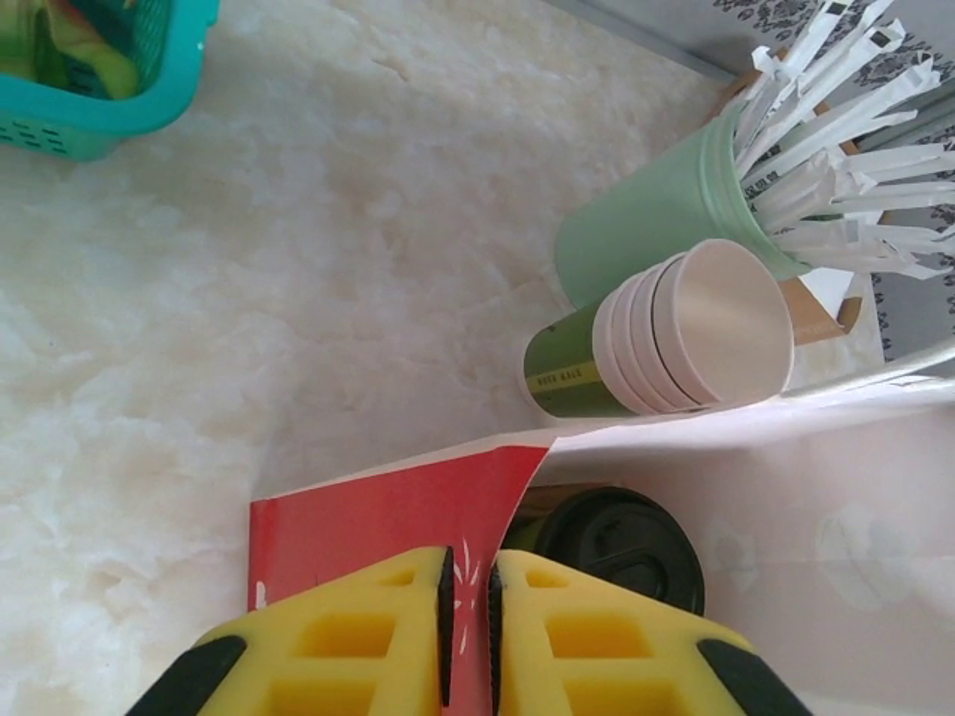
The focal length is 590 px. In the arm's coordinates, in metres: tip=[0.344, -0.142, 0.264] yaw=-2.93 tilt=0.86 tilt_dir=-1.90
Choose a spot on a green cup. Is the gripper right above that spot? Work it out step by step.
Green cup: at (684, 200)
Spot straight below the gripper: (222, 531)
Offset right in the picture: about 0.211 m
Offset up in the picture: about 0.188 m
Picture right, in the arm's axes = (cos(yaw), sin(yaw)) = (cos(-2.93), sin(-2.93)) = (-0.978, -0.210)
Picture up, in the arm's axes = (-sin(yaw), cos(yaw)) = (0.210, -0.978)
Move = offset right * picture right + offset up * picture up = 0.211 * (-0.978, -0.210) + 0.188 * (0.210, -0.978) = (-0.167, -0.228) m
Goal = tip + move = (0.344, -0.142) + (-0.167, -0.228) = (0.177, -0.370) m
Length of the move = sqrt((-0.167)^2 + (-0.228)^2) = 0.283 m
Lined up (within 0.02 m)? 0.283 >= 0.02, so no
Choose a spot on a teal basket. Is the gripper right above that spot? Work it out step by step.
Teal basket: at (78, 126)
Spot straight below the gripper: (222, 531)
Offset right in the picture: about -0.082 m
Offset up in the picture: about 0.144 m
Picture right, in the arm's axes = (cos(yaw), sin(yaw)) = (cos(-2.93), sin(-2.93)) = (-0.978, -0.210)
Picture up, in the arm's axes = (-sin(yaw), cos(yaw)) = (0.210, -0.978)
Move = offset right * picture right + offset up * picture up = -0.082 * (-0.978, -0.210) + 0.144 * (0.210, -0.978) = (0.110, -0.124) m
Goal = tip + move = (0.344, -0.142) + (0.110, -0.124) = (0.454, -0.266) m
Length of the move = sqrt(0.110^2 + (-0.124)^2) = 0.166 m
Lined up (within 0.02 m)? 0.166 >= 0.02, so no
